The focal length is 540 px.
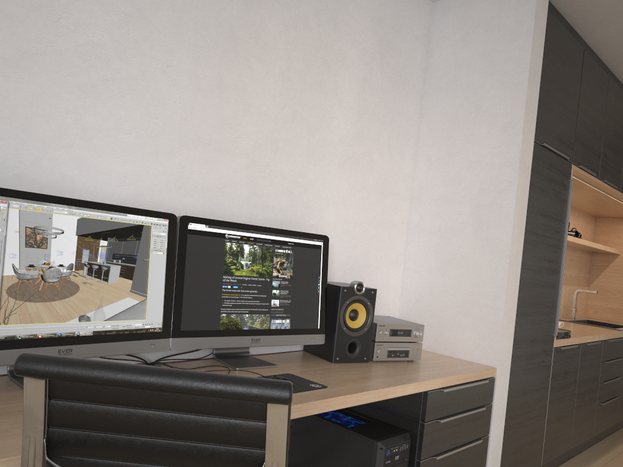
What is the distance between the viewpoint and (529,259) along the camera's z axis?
2.81 m

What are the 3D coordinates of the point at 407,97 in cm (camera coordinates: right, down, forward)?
(53, -75, 297)

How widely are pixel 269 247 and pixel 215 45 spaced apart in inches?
31.2

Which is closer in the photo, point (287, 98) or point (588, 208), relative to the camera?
point (287, 98)

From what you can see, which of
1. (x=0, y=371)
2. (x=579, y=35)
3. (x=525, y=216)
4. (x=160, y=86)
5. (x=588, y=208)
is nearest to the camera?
(x=0, y=371)

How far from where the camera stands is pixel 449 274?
284 cm

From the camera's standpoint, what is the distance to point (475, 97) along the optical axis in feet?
9.32

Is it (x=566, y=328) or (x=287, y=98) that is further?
(x=566, y=328)

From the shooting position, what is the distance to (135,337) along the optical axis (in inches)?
67.2

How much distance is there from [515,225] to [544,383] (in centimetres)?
105

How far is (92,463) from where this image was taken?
3.21 feet

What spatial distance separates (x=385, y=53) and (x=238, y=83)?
3.32ft

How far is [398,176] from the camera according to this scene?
295 cm

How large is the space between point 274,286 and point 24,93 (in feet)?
3.54

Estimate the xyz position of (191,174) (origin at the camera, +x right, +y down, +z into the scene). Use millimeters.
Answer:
(-444, -217, 1995)

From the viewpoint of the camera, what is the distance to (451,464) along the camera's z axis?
235 cm

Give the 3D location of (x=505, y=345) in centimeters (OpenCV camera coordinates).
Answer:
(96, 55, 267)

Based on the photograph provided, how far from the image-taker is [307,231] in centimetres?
246

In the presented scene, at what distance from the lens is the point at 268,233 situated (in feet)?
6.94

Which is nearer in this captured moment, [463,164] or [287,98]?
[287,98]

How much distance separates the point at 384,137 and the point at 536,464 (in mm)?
2047

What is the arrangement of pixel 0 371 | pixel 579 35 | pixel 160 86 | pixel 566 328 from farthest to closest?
1. pixel 566 328
2. pixel 579 35
3. pixel 160 86
4. pixel 0 371

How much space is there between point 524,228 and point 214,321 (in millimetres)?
1679
